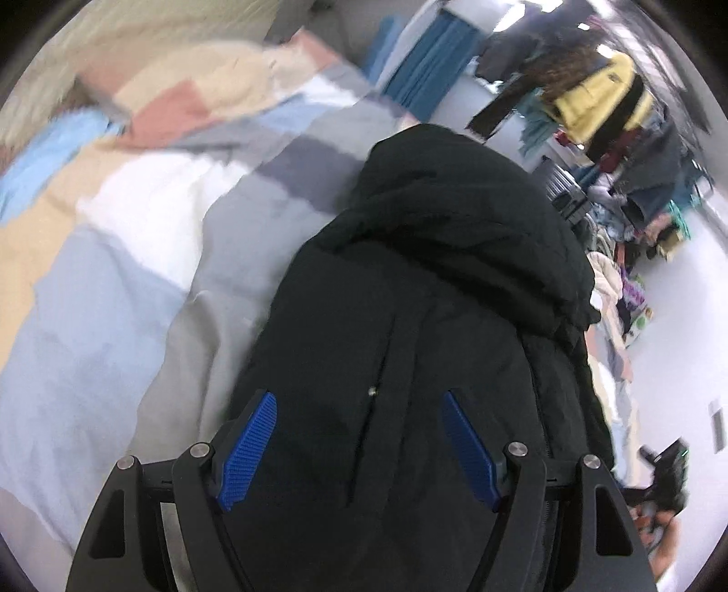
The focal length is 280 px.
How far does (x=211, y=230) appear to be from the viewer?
0.704ft

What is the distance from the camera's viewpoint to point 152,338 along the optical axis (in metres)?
0.162

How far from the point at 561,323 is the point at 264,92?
2.149ft

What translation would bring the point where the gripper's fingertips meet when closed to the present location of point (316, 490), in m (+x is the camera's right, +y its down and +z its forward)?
(-0.024, 0.063, 0.005)

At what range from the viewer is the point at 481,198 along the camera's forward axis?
23.9 cm

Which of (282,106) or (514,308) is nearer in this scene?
(514,308)

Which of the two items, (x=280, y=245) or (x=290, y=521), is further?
(x=280, y=245)

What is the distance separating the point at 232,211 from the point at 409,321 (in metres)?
0.199

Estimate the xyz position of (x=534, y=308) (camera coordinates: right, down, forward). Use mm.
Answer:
(215, -10, 294)

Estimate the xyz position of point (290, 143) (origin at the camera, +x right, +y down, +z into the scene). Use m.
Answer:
(-0.107, -0.269, 0.363)

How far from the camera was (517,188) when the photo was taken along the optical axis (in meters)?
0.252

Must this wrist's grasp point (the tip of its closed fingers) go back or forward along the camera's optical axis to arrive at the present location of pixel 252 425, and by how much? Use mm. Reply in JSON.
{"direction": "back", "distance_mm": 42}

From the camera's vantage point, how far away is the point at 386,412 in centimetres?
19.4

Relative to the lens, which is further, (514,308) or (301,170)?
(301,170)

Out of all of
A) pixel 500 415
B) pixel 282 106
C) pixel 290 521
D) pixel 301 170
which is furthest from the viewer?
pixel 282 106

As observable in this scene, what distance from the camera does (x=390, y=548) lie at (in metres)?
0.132

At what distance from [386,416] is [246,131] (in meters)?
0.430

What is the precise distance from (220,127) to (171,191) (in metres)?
0.180

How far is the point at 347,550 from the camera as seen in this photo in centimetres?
12.1

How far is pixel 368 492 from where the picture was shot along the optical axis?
0.489 feet

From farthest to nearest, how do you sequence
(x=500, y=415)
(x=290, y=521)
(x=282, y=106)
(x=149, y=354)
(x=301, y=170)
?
1. (x=282, y=106)
2. (x=301, y=170)
3. (x=500, y=415)
4. (x=149, y=354)
5. (x=290, y=521)

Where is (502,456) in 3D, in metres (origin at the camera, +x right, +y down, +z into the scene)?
(0.042, 0.041, 0.066)

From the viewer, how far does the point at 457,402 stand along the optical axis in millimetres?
97

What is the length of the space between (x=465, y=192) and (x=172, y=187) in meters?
0.304

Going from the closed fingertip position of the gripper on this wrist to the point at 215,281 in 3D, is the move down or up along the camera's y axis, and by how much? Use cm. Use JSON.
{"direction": "up", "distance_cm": 6.3}

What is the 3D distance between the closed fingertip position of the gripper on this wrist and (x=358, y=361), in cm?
7.8

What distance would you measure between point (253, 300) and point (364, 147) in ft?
1.351
